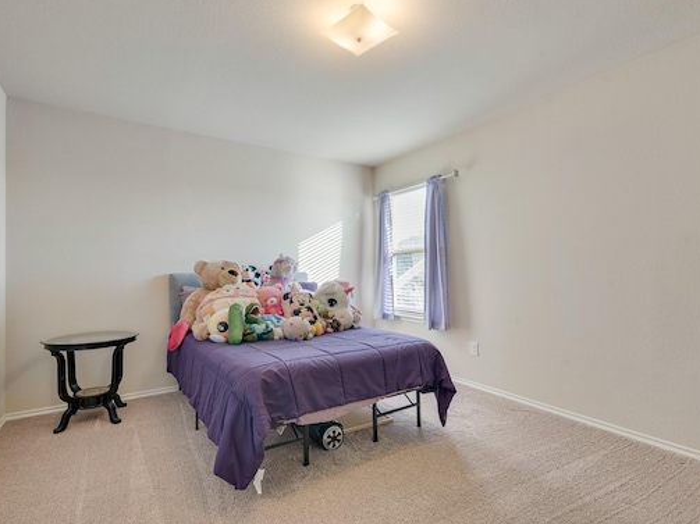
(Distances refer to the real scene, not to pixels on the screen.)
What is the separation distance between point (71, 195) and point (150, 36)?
1604mm

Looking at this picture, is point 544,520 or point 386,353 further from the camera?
point 386,353

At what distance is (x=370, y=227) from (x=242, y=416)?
11.0ft

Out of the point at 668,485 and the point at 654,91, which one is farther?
the point at 654,91

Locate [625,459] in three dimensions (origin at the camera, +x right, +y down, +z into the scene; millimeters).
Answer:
(1576, 1137, 2143)

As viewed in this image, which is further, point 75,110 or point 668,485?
point 75,110

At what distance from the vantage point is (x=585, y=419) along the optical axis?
265 cm

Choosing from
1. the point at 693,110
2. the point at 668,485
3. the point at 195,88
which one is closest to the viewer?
the point at 668,485

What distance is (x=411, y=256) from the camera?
13.8ft

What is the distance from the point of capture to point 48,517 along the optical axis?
157 cm

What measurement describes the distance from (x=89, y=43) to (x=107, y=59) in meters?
0.16

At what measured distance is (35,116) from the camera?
2832 millimetres

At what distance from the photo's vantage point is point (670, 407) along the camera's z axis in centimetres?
228

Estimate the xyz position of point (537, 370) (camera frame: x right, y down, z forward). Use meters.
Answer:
(1.49, 0.87, 2.96)

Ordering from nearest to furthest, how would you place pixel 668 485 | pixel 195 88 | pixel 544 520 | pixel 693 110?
pixel 544 520 < pixel 668 485 < pixel 693 110 < pixel 195 88

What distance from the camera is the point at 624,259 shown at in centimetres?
250

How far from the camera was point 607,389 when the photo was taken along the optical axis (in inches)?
100

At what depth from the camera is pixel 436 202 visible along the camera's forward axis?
146 inches

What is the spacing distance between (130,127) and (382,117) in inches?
88.0

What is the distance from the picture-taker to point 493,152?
334 cm

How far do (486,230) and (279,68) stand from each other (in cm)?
219

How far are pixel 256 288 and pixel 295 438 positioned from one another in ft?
4.23

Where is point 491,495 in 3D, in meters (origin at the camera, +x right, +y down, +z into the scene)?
(0.68, 1.13, 1.78)
